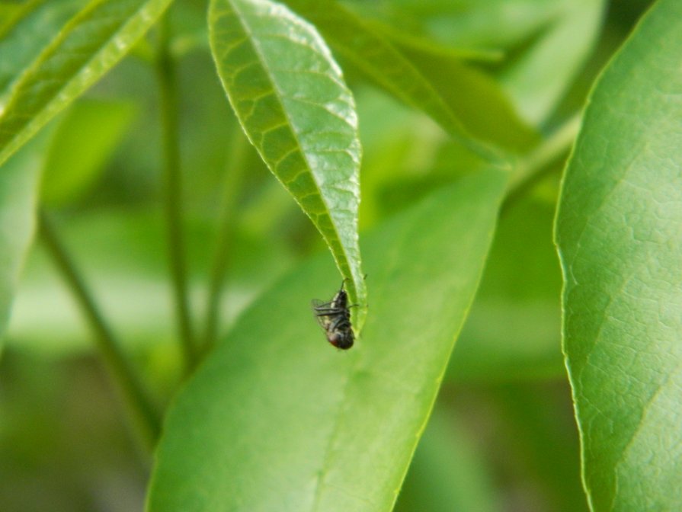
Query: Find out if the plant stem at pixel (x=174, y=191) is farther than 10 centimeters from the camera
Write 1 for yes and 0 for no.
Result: 1
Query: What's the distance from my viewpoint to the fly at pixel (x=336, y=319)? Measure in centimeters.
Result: 14.7 centimeters
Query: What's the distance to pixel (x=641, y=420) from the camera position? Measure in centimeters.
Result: 12.0 centimeters
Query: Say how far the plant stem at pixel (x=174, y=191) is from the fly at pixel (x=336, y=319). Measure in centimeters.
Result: 3.7 centimeters
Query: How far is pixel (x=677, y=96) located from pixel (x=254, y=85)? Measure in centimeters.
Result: 4.2 centimeters
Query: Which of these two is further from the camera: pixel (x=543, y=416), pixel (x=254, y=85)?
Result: Pixel (x=543, y=416)
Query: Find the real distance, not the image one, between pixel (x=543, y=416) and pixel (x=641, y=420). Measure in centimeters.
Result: 12.4 centimeters
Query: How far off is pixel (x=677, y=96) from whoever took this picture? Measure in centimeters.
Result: 12.9 centimeters
